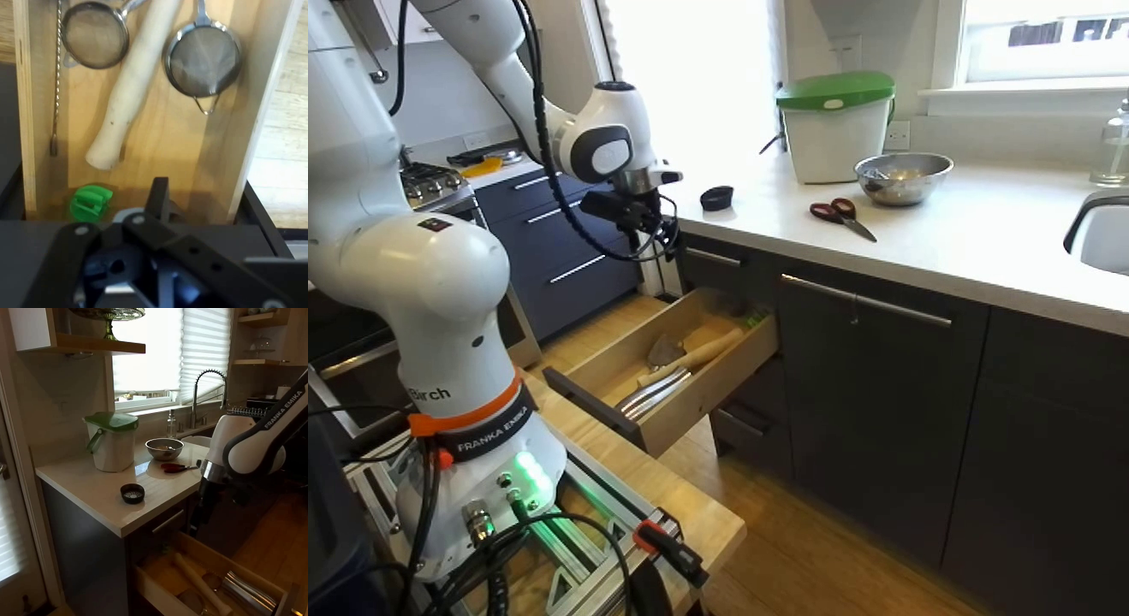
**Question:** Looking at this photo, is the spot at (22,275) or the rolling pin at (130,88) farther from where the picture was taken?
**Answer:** Looks like the rolling pin at (130,88).

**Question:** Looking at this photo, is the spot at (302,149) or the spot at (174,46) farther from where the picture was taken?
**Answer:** Looks like the spot at (302,149).

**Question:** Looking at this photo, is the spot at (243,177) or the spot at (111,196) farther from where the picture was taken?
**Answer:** Looks like the spot at (111,196).

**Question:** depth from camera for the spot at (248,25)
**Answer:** Roughly 39.2 centimeters from the viewpoint.

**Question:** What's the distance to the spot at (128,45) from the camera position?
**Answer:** 39.4 centimeters from the camera.

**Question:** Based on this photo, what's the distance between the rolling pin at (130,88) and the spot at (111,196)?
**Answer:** I'd say 16.6 centimeters.

